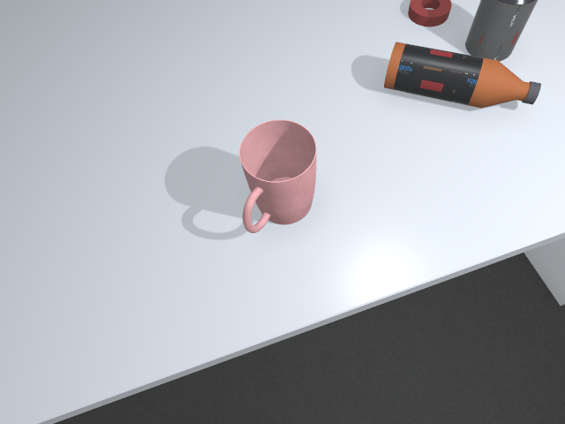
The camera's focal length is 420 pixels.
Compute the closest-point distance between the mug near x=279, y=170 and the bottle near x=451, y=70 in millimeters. 196
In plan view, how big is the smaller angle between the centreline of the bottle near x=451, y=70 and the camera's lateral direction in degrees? 21
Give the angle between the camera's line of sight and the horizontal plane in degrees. 61
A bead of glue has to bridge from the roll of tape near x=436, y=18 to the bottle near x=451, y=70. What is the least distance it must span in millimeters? 112
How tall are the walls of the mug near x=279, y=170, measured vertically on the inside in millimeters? 114
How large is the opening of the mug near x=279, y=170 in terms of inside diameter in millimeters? 87
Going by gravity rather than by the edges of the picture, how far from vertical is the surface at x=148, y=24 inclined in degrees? 90
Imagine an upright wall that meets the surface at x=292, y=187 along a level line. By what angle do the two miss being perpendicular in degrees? 89
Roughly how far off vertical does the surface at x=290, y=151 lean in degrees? 3
